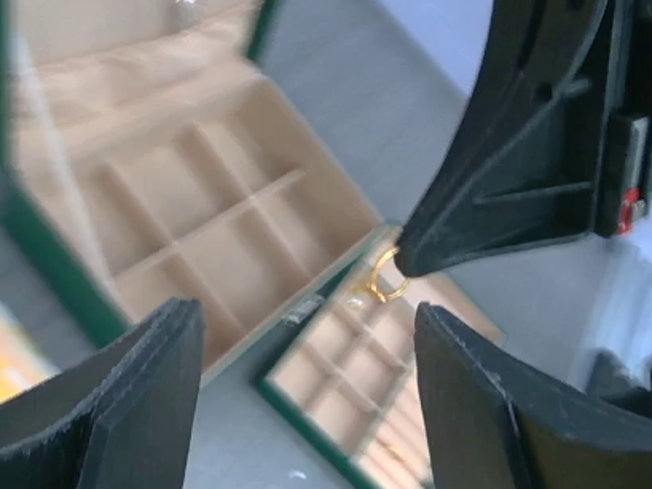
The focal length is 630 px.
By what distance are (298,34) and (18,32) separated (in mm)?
383

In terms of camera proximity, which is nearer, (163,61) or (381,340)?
(163,61)

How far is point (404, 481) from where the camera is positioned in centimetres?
47.3

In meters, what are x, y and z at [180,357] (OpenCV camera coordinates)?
(-0.029, 0.022, 0.124)

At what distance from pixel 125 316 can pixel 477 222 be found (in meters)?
0.226

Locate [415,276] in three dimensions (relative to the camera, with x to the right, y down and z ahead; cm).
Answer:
(3.4, 1.2, 23.8)

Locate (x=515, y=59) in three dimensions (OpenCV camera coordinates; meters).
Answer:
(0.071, -0.069, 0.233)

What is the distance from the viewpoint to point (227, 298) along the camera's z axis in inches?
18.68

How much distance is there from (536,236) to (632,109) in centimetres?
5.9

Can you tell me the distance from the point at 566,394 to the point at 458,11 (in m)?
0.758

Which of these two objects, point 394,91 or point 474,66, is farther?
point 474,66

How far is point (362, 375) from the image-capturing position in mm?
511

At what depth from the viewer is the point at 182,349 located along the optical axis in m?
0.125

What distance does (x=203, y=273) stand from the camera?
472mm

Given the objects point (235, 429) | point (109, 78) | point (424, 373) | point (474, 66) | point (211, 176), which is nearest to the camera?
point (424, 373)

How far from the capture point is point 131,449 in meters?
0.091

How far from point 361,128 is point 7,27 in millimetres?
400

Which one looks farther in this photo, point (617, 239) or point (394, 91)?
point (617, 239)

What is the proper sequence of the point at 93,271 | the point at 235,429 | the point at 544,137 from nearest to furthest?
the point at 544,137 < the point at 93,271 < the point at 235,429

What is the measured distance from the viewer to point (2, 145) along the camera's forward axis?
1.181 ft

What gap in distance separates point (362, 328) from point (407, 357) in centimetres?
4.7

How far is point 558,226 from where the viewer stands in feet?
0.837

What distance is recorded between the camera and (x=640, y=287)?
804 millimetres
